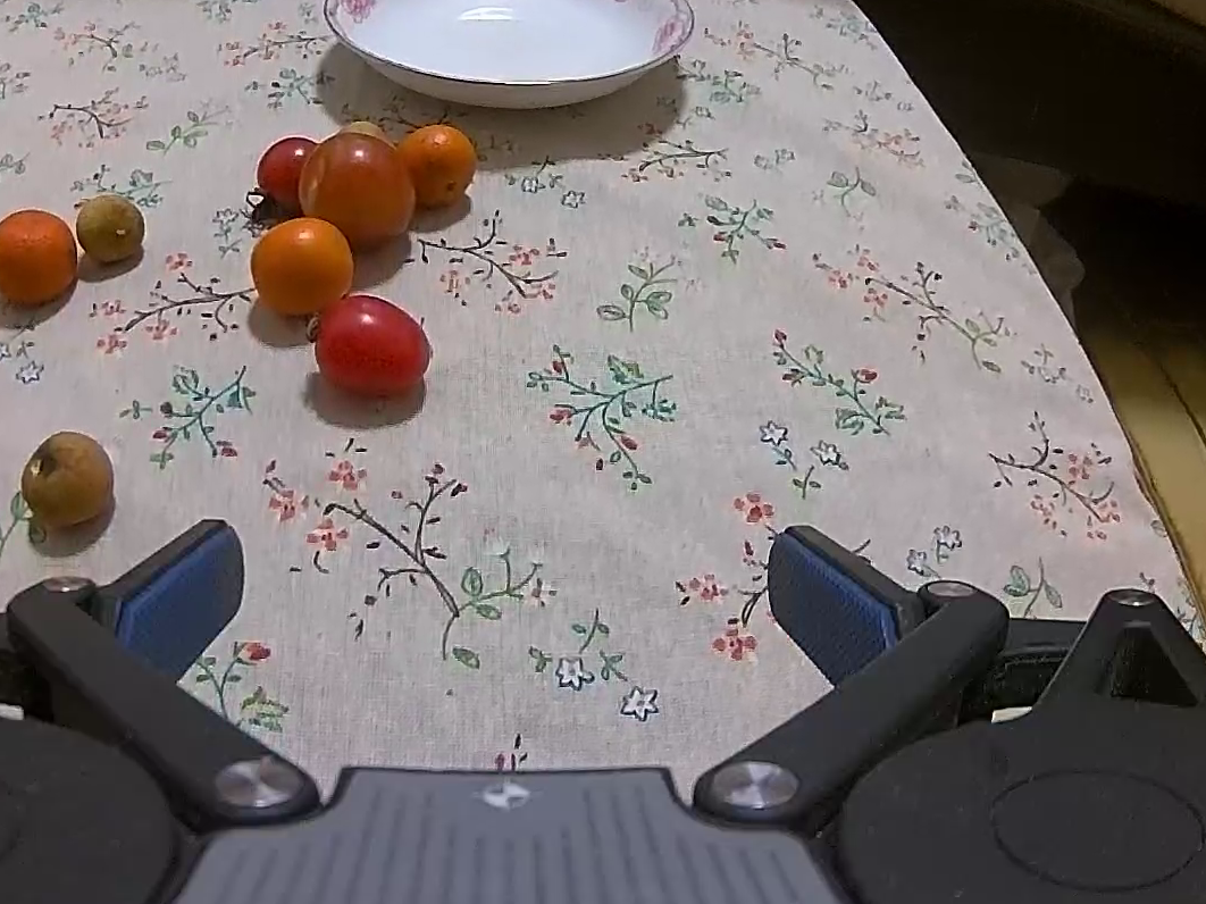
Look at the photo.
The breadth of the small red tomato at [373, 350] is about 0.034 m.
Measured from the camera, the small red tomato at [373, 350] is 0.241 m away.
The camera sees the orange at [32, 258] at a depth of 0.259 m.
In this image, the depth of the white floral-rimmed ceramic bowl is roughly 0.424 m.
